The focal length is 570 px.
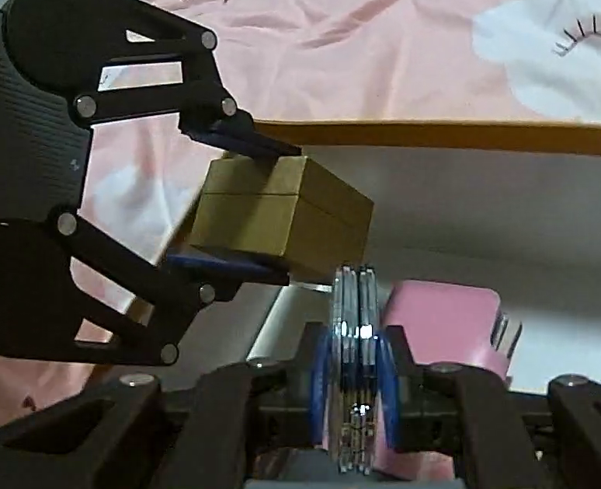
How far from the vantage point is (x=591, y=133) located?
0.633 feet

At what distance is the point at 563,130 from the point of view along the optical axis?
0.200 meters

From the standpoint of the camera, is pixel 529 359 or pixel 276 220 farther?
pixel 529 359

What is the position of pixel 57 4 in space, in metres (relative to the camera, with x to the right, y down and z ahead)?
(-0.079, -0.074, 0.163)

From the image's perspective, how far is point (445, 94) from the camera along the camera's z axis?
37.5 centimetres

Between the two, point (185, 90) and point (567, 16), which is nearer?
point (185, 90)

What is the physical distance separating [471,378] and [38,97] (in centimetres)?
14.5

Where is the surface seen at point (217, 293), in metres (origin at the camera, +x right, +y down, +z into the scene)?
(-0.032, 0.019, 0.220)

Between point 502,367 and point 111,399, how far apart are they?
217 millimetres

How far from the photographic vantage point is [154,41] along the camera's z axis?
0.196m

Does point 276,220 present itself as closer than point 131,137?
Yes

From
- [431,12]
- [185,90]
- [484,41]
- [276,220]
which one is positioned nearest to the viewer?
[185,90]

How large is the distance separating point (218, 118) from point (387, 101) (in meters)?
0.218

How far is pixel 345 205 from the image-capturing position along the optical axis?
9.97 inches

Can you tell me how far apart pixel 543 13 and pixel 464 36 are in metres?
0.060

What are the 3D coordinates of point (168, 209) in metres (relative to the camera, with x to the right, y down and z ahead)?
(-0.099, -0.025, 0.428)

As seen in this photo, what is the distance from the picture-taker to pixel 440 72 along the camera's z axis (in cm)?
38.6

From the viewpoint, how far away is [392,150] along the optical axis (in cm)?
26.6

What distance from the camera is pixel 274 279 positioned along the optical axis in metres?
0.234

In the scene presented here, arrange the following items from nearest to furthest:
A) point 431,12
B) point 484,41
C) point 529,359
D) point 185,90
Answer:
point 185,90
point 529,359
point 484,41
point 431,12

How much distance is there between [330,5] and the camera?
510 millimetres

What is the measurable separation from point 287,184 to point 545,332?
0.498 feet

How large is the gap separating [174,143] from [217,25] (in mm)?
199
